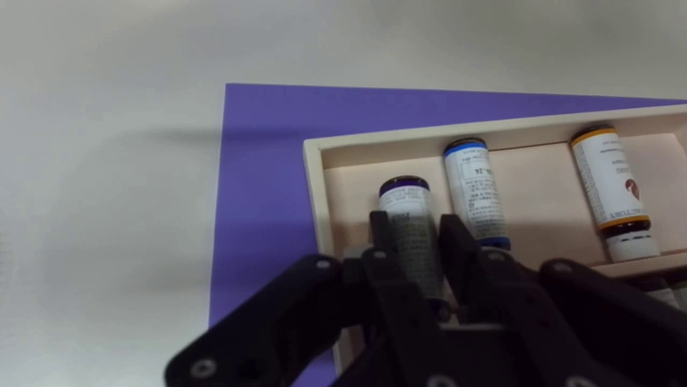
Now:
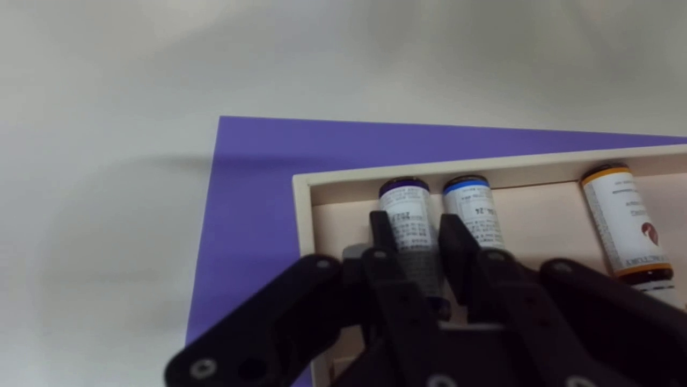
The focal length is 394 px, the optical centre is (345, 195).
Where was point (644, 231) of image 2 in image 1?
[627, 187]
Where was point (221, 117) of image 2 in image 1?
[227, 85]
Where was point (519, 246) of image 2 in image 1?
[514, 205]
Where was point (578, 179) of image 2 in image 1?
[568, 140]
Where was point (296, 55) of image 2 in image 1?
[296, 22]
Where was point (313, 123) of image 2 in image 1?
[317, 90]
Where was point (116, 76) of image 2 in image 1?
[119, 46]
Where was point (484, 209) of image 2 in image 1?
[483, 170]
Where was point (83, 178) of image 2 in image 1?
[98, 148]
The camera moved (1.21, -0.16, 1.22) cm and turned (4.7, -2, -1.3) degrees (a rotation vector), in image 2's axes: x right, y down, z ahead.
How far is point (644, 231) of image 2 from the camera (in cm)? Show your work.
In image 1: (627, 187)
Lens distortion: small
With the camera's turn undone = (627, 187) rotated by (-4.7, 2, 1.3) degrees = (649, 226)
Disparity in x = 649 - 644 = 5 px, too small to triangulate
Depth ≈ 19.7 cm
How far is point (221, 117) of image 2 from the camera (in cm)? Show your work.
In image 1: (227, 85)
Lens distortion: small
With the camera's turn undone = (227, 85) rotated by (-4.7, 2, 1.3) degrees = (246, 118)
Disparity in x = 246 - 221 = 25 px
Pixels from centre = 246 - 345 = -99 px
Depth = (focal length * move right - pixels from centre * move ahead) / disparity = (394 * 1.21 - (-99) * 1.22) / 25 = (476.74 - (-120.78)) / 25 = 597.52 / 25 = 23.9 cm
